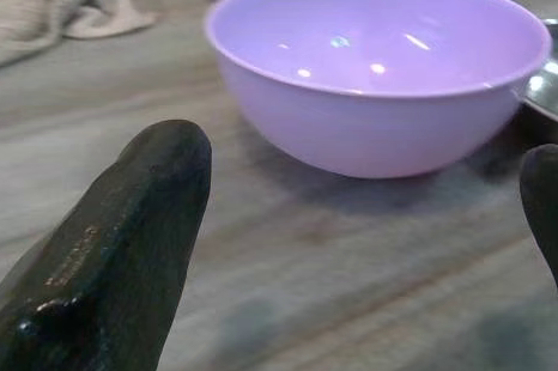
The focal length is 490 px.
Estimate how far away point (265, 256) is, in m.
0.166
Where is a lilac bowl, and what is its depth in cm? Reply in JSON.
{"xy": [371, 73], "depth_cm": 24.9}
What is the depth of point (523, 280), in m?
0.160
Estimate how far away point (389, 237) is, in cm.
17.5
